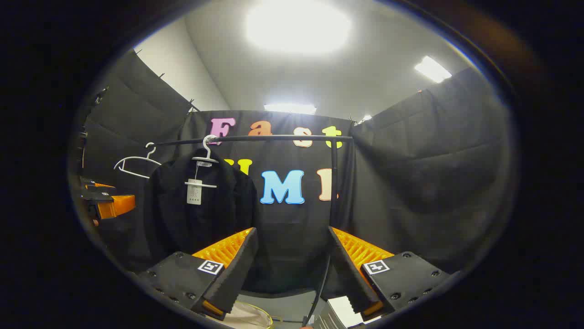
Q1. How far away from the viewer does pixel (x=272, y=179) sit? No need to be exact. Don't use digits.
A1. one hundred fifteen centimetres

Q2. Which is farther out, the jacket near (x=201, y=214) or pixel (x=283, y=145)?
A2. pixel (x=283, y=145)

Q3. Depth reading at pixel (x=207, y=107)? No need to be exact. Don't use digits.
A3. one hundred ninety-one centimetres

